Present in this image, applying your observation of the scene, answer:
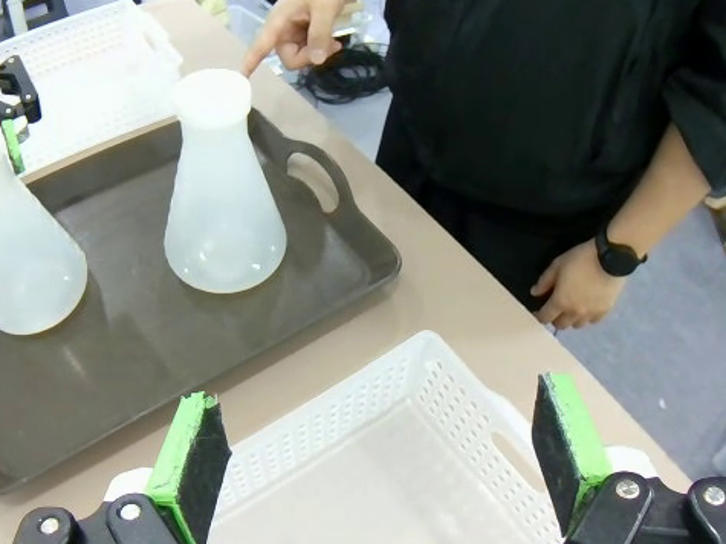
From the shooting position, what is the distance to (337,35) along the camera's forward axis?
222.4 cm

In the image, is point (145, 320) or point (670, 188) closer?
point (145, 320)

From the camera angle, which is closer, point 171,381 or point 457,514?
point 457,514

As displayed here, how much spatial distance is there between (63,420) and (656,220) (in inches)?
22.26

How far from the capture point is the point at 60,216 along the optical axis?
49.0 cm

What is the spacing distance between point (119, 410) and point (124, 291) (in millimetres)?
111

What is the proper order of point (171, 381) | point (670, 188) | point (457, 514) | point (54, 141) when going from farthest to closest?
point (54, 141), point (670, 188), point (171, 381), point (457, 514)

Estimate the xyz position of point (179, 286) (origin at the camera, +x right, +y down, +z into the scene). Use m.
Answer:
(-0.156, 0.012, 0.456)

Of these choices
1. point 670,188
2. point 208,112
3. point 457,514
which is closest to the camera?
point 208,112

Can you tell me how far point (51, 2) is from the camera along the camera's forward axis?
233.3 centimetres

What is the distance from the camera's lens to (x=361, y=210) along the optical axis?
0.532 meters

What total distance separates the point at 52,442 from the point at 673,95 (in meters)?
0.592

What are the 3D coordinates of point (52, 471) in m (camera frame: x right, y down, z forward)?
(-0.229, 0.147, 0.347)

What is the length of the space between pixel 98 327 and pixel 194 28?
50.9 centimetres

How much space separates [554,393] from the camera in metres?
0.123

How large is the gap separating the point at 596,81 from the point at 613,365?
1.144m

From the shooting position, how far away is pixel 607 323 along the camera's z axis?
4.845 feet

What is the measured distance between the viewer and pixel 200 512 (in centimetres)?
11.0

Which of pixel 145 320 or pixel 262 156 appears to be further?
pixel 262 156

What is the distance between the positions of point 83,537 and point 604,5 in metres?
0.482

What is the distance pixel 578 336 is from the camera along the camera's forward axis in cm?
144.1

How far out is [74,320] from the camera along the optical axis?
1.389 ft

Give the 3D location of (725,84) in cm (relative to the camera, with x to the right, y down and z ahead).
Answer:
(30.6, -15.8, 38.1)
